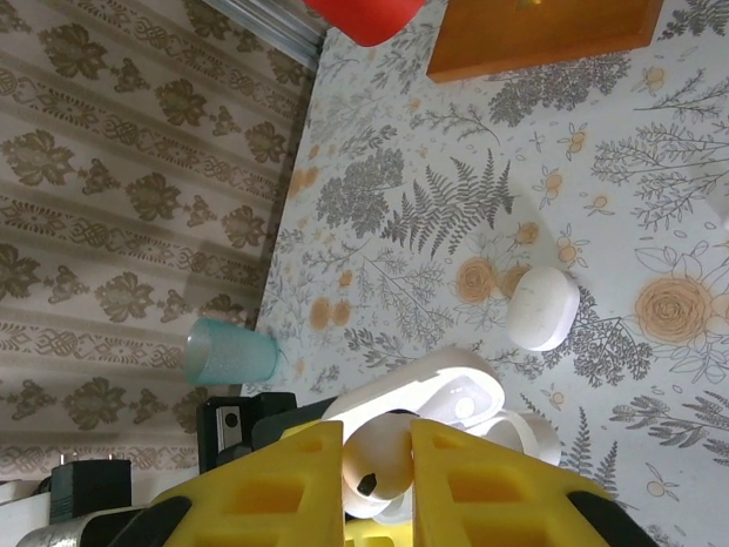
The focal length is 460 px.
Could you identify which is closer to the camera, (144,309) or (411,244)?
(411,244)

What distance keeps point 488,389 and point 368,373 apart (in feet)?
1.15

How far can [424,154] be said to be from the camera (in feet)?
1.54

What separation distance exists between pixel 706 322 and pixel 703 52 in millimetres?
178

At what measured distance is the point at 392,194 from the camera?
493 millimetres

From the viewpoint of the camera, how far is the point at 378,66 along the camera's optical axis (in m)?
0.58

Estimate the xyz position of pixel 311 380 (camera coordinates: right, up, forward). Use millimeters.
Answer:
(-60, -122, 523)

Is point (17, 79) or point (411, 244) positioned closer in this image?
point (411, 244)

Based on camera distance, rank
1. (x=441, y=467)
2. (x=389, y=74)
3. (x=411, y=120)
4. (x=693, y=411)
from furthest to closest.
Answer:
(x=389, y=74)
(x=411, y=120)
(x=693, y=411)
(x=441, y=467)

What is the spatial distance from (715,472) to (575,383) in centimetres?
8.6

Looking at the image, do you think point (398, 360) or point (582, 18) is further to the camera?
point (398, 360)

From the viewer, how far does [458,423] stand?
0.12 metres

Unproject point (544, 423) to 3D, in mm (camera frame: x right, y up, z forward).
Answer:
(49, -41, 125)

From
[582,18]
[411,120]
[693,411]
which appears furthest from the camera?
[411,120]

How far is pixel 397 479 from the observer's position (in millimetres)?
86

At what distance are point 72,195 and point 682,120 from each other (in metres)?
0.64

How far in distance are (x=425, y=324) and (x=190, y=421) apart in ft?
1.44

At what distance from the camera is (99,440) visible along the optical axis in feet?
1.97

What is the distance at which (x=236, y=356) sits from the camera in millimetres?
537

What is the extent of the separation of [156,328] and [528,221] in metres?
0.52

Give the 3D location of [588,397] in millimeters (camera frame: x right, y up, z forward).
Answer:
(147, -81, 295)

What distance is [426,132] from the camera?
1.568 feet

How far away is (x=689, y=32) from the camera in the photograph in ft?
0.99
